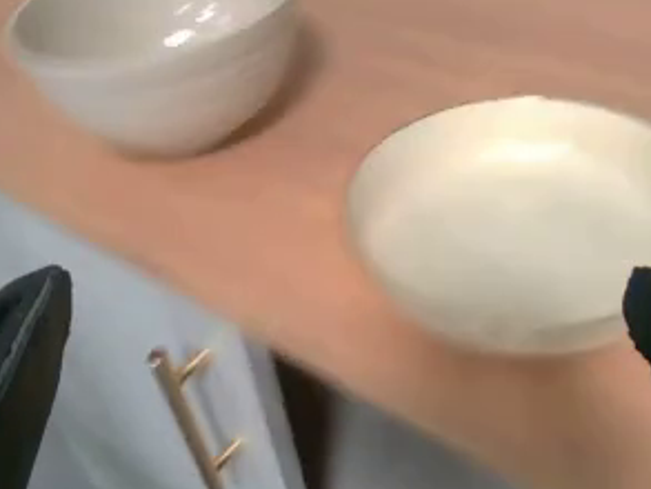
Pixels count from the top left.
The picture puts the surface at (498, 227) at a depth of 319 millimetres.
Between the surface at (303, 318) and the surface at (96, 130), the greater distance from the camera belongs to the surface at (96, 130).
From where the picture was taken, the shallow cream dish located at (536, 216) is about 324 millimetres away.
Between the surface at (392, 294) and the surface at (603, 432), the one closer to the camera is the surface at (603, 432).
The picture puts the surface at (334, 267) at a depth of 306 millimetres.
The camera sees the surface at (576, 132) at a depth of 341 millimetres.
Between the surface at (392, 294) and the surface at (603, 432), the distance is 91 millimetres.
